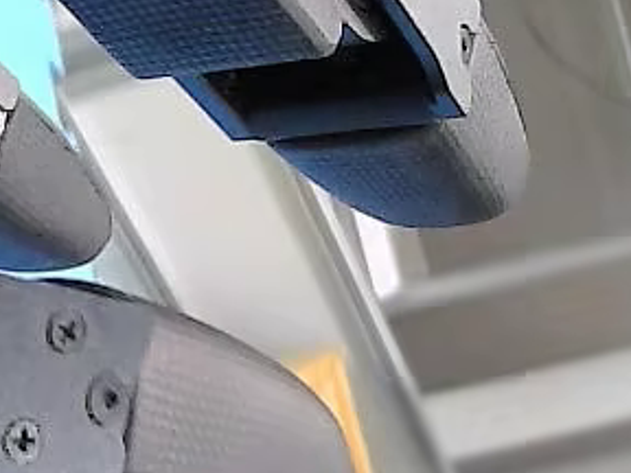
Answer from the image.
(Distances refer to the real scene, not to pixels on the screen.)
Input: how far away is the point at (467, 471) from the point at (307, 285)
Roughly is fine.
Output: ~0.7 meters
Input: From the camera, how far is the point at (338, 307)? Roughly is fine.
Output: ~2.2 meters
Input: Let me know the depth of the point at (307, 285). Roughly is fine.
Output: ~2.2 meters
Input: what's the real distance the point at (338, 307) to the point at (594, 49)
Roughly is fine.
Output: ~0.7 meters
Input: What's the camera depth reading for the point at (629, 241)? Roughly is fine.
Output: ~2.4 meters
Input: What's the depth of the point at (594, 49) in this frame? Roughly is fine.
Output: ~2.6 meters
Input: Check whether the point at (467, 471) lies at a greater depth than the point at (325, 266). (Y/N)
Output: Y
